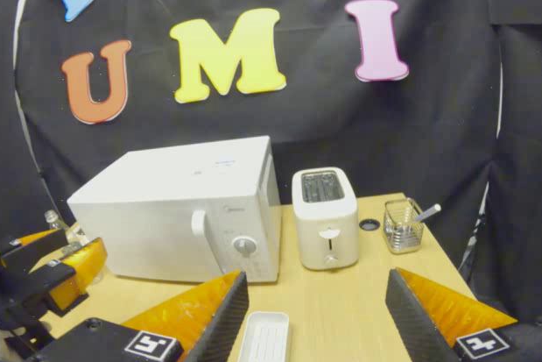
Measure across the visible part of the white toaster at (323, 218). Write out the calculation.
Actual span ≈ 11.3 cm
Edge pixels: (296, 222), (356, 214)
Span in pixels = √((356 - 296)² + (222 - 214)²) = 61 px
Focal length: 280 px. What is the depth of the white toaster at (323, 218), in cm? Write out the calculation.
Distance = focal length · actual span / span in pixels = 280 · 11.3 / 61 = 51.9 cm
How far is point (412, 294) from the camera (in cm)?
10.6
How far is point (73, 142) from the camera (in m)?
0.80
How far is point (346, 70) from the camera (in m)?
0.80
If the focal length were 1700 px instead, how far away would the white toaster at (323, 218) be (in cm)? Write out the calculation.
Distance = focal length · actual span / span in pixels = 1700 · 11.3 / 61 = 314.9 cm
